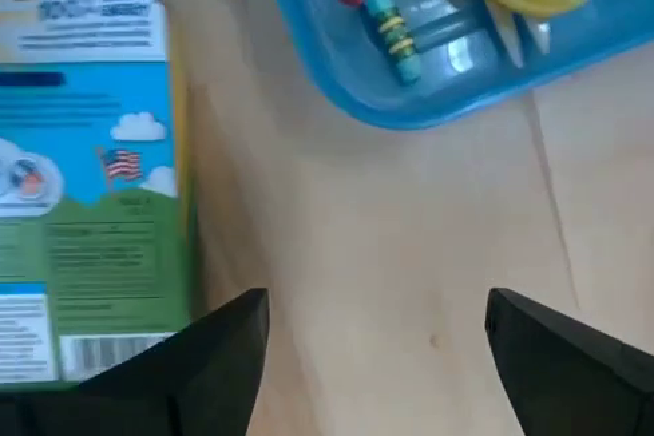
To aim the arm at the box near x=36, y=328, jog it 8.6 cm left and 0.4 cm down.
